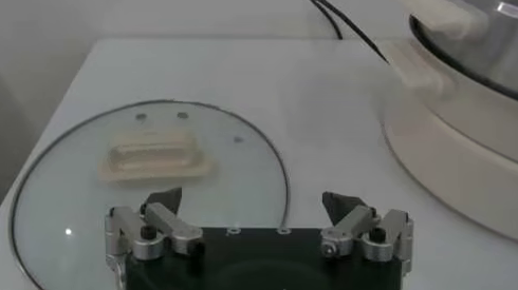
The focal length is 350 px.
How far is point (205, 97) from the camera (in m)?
0.504
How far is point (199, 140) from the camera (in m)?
0.423
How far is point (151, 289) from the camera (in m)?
0.132
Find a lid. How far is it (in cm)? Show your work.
Position in the image: (236, 195)
Edge pixels: (14, 253), (263, 135)
Span in pixels = √((263 - 14)² + (253 - 135)²) = 276 px
True span ≈ 28.3 cm
Depth = focal length × true span / span in pixels = 350 × 28.3 / 276 = 35.9 cm
